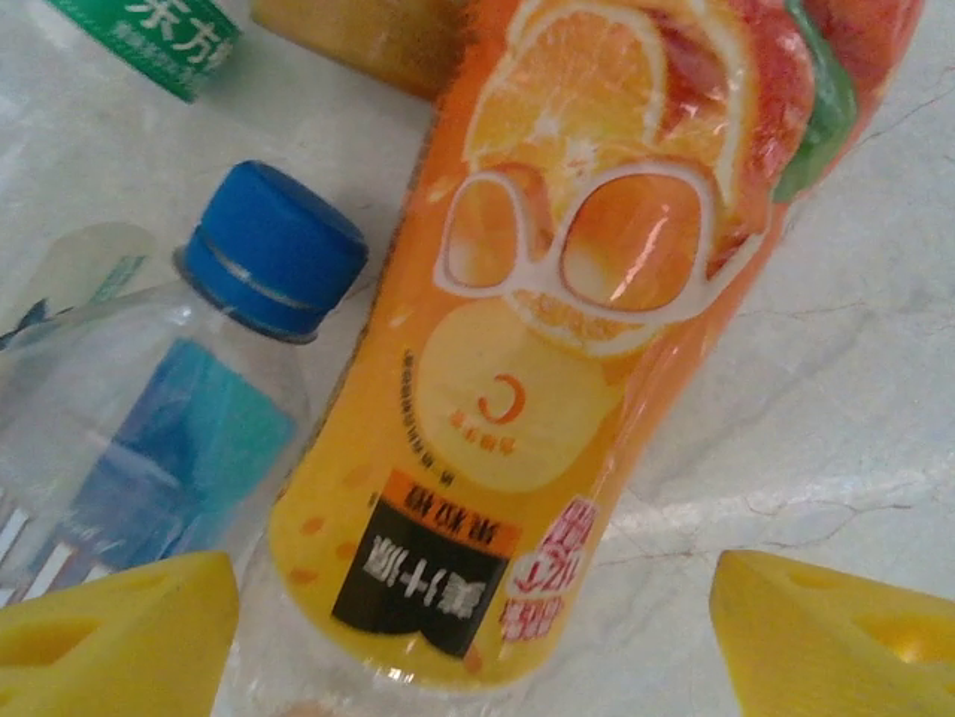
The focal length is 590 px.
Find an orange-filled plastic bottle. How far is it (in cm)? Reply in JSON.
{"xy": [621, 153], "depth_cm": 7.2}
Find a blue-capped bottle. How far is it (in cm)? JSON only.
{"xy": [154, 407], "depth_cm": 11.1}
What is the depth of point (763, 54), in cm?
6.8
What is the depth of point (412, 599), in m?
0.09
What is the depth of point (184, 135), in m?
0.14
